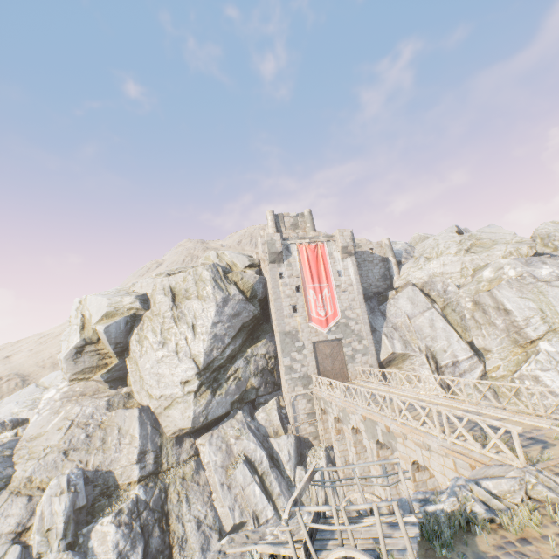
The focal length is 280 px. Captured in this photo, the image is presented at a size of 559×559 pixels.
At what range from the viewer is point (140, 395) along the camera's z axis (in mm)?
23734

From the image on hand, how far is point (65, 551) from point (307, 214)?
33555mm

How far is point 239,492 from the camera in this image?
19.4 metres

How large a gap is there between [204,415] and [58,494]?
9244mm

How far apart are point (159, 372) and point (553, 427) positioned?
78.3 feet

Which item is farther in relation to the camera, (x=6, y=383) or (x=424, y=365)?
(x=6, y=383)

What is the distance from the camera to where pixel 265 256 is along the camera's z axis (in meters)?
27.0

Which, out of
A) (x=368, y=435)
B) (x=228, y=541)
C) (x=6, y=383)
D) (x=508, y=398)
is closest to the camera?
(x=228, y=541)

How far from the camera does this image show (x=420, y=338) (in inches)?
1063

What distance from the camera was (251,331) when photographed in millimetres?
27016

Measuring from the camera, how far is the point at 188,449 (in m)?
21.5

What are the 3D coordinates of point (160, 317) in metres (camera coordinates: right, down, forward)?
(-10.94, 3.49, 25.64)

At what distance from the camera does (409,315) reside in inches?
1125

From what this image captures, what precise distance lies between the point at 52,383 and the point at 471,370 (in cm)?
4301

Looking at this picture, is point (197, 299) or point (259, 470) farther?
point (197, 299)

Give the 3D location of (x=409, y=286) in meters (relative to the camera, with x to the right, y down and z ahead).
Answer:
(13.90, 0.80, 29.95)

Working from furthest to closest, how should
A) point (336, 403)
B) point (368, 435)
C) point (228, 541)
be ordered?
point (336, 403) → point (368, 435) → point (228, 541)

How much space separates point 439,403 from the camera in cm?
1469

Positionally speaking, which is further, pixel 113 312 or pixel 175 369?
pixel 113 312

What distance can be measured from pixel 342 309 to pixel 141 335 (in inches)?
747

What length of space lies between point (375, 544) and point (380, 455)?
42.1 feet

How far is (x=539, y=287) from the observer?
75.9ft

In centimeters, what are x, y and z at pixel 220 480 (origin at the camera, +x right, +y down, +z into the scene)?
(-416, 1420, 1972)
